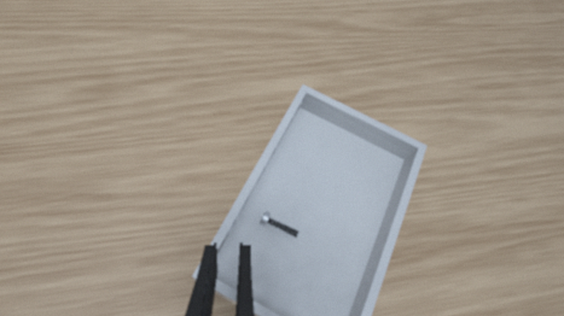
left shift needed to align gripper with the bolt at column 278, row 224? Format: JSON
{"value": false}
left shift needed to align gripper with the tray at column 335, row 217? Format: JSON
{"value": false}
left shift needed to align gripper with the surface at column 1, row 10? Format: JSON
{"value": true}
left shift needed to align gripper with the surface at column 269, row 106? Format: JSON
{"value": false}
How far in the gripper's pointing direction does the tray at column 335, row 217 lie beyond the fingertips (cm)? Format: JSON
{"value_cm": 8.4}
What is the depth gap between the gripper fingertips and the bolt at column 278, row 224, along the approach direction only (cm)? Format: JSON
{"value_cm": 7.2}
